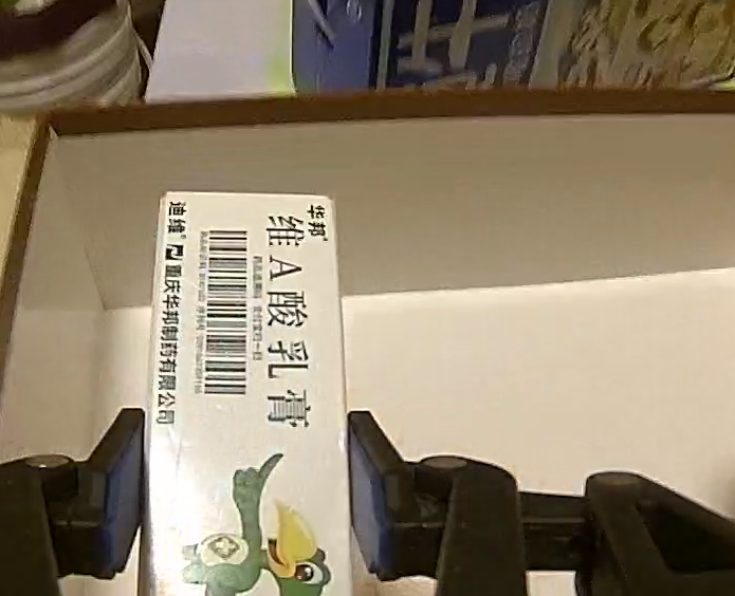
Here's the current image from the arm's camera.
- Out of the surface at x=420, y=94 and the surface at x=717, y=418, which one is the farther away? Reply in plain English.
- Of the surface at x=420, y=94 and the surface at x=717, y=418, the camera is farther from the surface at x=717, y=418.
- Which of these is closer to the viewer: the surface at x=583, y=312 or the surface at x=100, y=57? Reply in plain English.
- For the surface at x=583, y=312 versus the surface at x=100, y=57, closer to the camera is the surface at x=583, y=312.
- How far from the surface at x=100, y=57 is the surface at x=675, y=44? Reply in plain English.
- The vector from the surface at x=675, y=44 to the surface at x=100, y=57 has a length of 79.1 centimeters.
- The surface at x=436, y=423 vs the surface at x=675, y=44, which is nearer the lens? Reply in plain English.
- In the comparison between the surface at x=436, y=423 and the surface at x=675, y=44, the closer to the camera is the surface at x=436, y=423.
